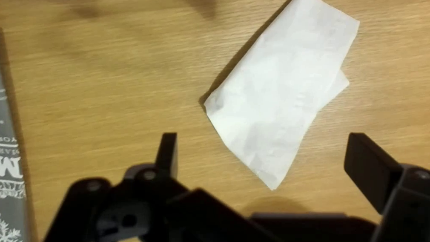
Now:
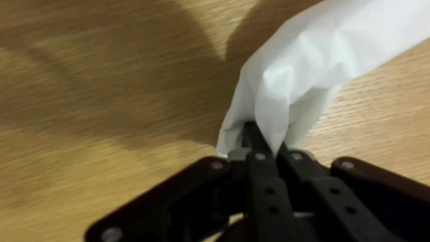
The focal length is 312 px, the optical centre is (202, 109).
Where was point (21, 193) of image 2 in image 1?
[124, 133]
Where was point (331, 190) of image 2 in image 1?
on the gripper
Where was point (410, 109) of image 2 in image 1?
[345, 108]
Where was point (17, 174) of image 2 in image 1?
[125, 121]
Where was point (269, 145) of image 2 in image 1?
on the gripper
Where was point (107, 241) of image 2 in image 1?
on the gripper
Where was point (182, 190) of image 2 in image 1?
on the gripper
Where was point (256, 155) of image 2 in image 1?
on the gripper
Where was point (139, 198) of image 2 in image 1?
on the gripper
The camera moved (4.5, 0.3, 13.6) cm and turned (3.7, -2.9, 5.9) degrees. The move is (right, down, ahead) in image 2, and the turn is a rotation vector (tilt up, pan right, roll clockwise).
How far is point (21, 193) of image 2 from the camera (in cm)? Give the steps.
In image 1: (124, 133)
Lens distortion: small
Without the rotation = (124, 133) rotated by (-3.7, 2.9, -5.9) degrees = (144, 160)
Parallax in x = 144 − 21 = 123 px
Pixels from centre = 144 − 202 = -58 px
Depth = (focal length × move right − pixels from centre × move ahead) / parallax = (312 × 4.5 − (-58) × 13.6) / 123 = (1404 − (-788.8)) / 123 = 2192.8 / 123 = 17.8 cm
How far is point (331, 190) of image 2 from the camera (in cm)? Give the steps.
In image 1: it moves with the camera, so can't triangulate
Estimated depth ≈ 9.8 cm
